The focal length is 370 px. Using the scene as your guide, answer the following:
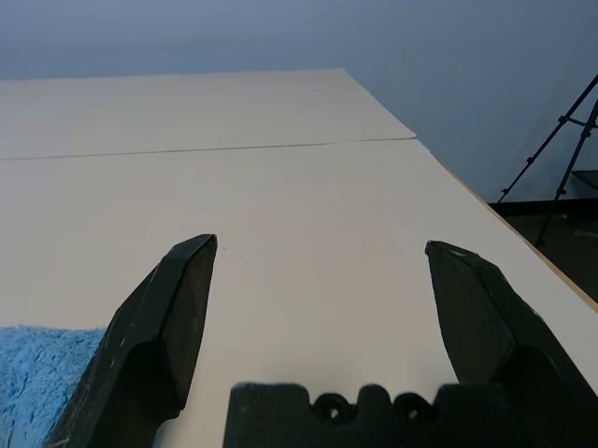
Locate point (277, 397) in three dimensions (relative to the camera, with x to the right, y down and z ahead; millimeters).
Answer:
(-3, 29, 62)

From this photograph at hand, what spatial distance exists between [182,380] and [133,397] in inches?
0.68

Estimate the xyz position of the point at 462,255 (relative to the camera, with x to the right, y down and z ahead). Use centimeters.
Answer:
(4.8, 0.9, 10.5)

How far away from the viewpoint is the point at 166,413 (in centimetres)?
8.1

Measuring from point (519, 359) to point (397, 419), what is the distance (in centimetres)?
3.6

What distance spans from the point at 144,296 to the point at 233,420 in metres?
0.04

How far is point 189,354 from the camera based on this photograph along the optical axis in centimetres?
9.0

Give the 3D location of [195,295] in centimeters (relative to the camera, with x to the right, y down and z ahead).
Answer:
(-2.6, 1.9, 9.7)

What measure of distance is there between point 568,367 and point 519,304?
0.057ft

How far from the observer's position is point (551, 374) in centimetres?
7.1

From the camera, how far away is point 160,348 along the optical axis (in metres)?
0.07

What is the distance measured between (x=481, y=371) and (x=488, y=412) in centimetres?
3.1

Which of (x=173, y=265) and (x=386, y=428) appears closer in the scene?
(x=386, y=428)

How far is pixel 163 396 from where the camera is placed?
80 mm

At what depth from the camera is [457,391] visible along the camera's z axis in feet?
0.21

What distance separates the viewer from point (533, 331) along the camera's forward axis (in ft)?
0.26

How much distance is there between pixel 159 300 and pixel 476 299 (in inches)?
3.04

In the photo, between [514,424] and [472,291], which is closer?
[514,424]

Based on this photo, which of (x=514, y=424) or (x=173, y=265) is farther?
(x=173, y=265)

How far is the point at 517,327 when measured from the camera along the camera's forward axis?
79 mm

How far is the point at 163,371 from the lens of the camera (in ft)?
0.25
